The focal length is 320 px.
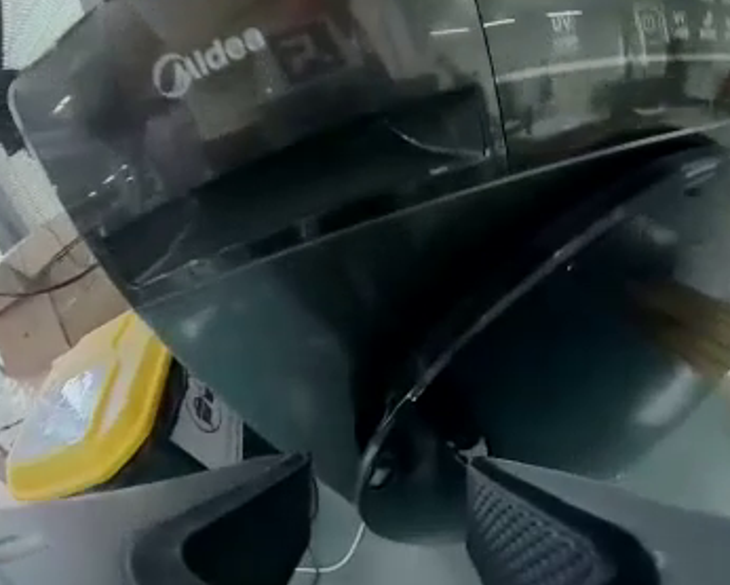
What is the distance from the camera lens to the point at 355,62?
105mm

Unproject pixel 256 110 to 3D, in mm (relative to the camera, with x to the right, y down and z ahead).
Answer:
(-42, -70, 112)

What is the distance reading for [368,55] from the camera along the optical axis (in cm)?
10.3

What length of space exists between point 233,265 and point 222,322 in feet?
0.123

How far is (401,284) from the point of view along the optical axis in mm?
160

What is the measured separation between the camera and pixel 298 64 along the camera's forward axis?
0.104m

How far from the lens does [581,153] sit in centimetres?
12.6

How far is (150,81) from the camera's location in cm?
10.1

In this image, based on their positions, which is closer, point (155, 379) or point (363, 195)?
point (363, 195)

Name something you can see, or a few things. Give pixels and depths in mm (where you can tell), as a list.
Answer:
- door (600, 322)
- washing machine (410, 136): 121 mm

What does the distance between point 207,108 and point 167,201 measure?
0.044m

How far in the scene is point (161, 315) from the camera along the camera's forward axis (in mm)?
162

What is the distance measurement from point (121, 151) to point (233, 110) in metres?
0.054

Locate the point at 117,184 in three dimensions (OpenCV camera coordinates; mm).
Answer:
(-111, -49, 121)

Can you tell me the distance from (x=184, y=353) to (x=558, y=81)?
240 mm

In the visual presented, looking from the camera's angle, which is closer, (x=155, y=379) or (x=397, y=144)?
(x=397, y=144)

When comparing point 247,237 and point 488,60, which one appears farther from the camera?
point 247,237

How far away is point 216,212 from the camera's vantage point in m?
0.133
